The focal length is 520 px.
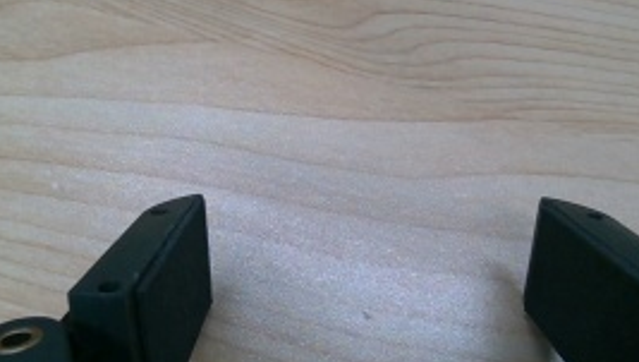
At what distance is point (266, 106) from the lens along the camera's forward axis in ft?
0.44

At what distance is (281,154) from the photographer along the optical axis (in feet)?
0.41

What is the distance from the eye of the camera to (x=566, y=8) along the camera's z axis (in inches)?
6.01

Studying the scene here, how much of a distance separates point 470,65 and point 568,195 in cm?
4.3

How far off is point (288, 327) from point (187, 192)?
39 millimetres

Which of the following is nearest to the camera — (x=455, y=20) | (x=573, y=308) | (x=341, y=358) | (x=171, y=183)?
(x=573, y=308)

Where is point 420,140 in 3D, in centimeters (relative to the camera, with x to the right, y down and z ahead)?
(2.5, -1.0, 12.8)

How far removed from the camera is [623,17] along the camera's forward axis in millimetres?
151

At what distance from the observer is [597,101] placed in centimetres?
13.5

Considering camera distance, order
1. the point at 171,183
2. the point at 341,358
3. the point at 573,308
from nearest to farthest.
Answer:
the point at 573,308
the point at 341,358
the point at 171,183

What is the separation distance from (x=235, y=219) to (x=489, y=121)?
2.65 inches

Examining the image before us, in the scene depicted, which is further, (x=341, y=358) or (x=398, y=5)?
(x=398, y=5)

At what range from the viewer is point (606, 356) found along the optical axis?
7.1 centimetres

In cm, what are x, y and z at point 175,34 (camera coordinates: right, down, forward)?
(-3.9, -4.0, 14.6)

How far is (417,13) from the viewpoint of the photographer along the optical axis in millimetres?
151

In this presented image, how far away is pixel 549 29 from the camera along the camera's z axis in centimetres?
14.8

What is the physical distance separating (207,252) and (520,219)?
70mm

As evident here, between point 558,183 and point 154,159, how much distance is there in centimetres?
9.6

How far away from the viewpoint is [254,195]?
120mm

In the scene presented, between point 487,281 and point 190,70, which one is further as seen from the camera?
point 190,70

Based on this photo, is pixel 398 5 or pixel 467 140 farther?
pixel 398 5

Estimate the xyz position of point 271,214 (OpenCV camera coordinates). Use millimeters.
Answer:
(-11, 8, 117)

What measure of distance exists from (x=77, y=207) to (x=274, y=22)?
72 mm
